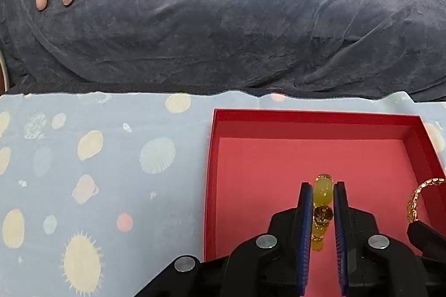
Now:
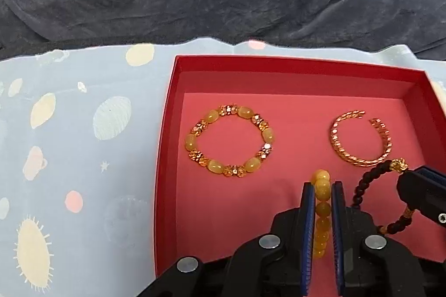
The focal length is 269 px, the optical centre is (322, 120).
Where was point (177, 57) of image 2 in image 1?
[215, 110]
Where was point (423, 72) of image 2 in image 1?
[418, 117]
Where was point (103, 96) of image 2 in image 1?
[148, 137]
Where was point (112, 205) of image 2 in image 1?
[160, 226]
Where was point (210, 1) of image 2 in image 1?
[231, 46]
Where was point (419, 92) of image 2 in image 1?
[415, 134]
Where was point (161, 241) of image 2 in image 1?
[208, 251]
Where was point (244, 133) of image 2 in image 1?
[270, 171]
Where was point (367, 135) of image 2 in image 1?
[371, 171]
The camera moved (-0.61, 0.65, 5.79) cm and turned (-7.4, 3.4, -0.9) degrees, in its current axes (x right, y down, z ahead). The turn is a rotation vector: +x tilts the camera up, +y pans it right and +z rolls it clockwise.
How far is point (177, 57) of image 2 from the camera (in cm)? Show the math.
Same point in image 1: (215, 110)
Lens distortion: too large to triangulate
Estimated depth: about 18.7 cm
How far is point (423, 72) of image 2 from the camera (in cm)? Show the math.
Same point in image 1: (418, 117)
Lens distortion: too large to triangulate
Estimated depth: about 26.1 cm
